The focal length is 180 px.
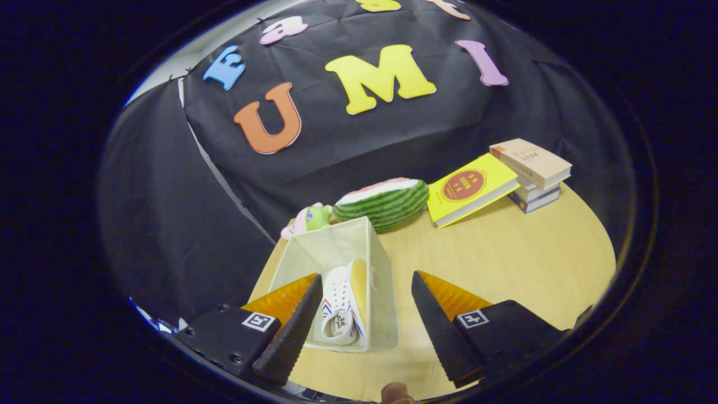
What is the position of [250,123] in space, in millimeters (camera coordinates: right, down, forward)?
(-499, -405, 597)

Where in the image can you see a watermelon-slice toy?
(384, 203)

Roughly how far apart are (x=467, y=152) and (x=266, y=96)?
0.889m

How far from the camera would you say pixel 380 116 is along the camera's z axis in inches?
23.20

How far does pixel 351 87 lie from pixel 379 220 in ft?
1.791

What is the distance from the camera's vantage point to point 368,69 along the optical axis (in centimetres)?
47.3

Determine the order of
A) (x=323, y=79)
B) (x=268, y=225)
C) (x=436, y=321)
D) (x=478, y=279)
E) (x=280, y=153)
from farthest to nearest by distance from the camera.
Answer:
1. (x=268, y=225)
2. (x=280, y=153)
3. (x=323, y=79)
4. (x=478, y=279)
5. (x=436, y=321)

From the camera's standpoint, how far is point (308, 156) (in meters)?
0.684

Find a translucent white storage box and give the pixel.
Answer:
(381, 269)

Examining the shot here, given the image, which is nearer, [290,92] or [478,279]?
[478,279]

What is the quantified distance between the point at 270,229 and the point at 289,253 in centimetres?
73.8

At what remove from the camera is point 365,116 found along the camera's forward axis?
590mm

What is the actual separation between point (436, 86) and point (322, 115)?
1.495ft

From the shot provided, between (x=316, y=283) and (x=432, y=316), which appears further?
(x=316, y=283)

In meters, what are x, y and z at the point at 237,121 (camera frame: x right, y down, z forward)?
(-0.582, -0.435, 0.585)

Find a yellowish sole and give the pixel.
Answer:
(359,289)

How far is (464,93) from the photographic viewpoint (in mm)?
494

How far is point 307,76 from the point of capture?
492 mm

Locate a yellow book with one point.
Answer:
(470, 189)

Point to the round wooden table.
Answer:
(521, 264)

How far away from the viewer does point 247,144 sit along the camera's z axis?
65.3 cm

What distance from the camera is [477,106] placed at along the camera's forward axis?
517 millimetres
